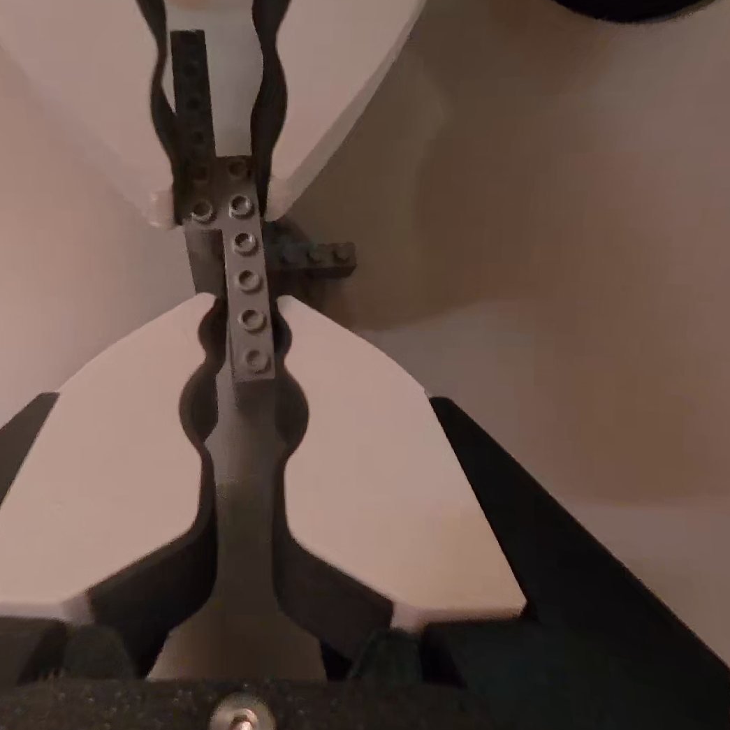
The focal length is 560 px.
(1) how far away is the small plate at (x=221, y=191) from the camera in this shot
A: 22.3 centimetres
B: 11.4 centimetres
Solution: B
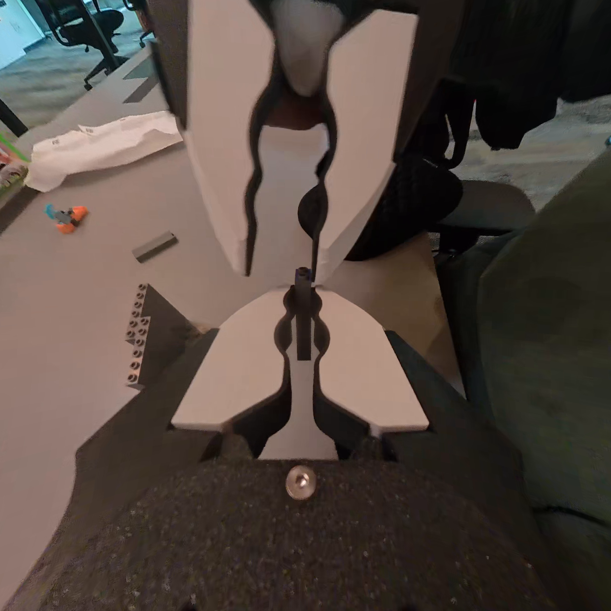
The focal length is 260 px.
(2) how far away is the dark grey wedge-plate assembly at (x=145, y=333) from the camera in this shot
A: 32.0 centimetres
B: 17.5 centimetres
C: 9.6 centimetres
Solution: B
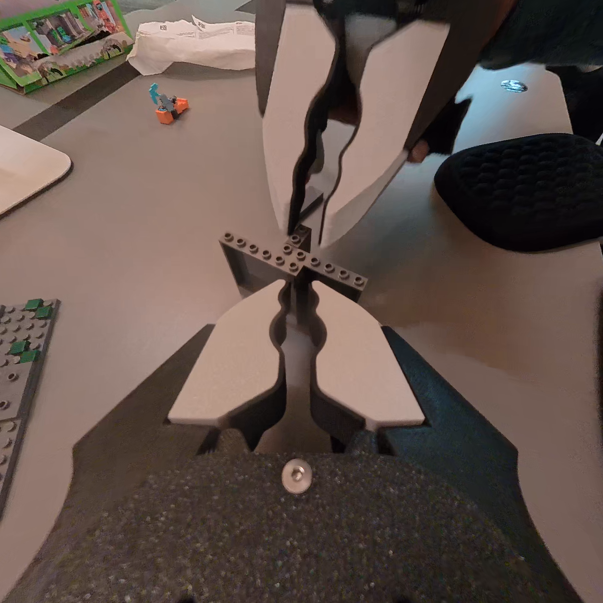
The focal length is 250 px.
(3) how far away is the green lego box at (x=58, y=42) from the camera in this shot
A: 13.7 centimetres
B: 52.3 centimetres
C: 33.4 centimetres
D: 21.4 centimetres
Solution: C
